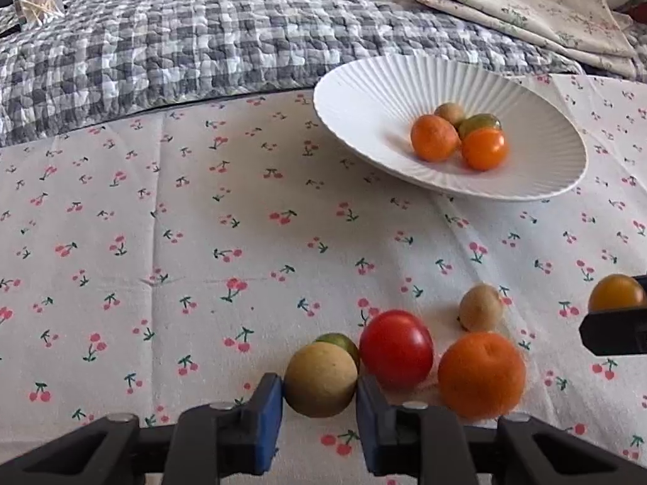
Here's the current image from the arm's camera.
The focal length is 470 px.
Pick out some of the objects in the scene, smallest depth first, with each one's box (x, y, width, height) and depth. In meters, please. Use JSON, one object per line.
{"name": "red tomato", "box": [359, 310, 75, 80], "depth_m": 0.216}
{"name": "green olive", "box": [458, 113, 43, 27], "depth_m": 0.348}
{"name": "white fluted plate", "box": [313, 55, 275, 146], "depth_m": 0.371}

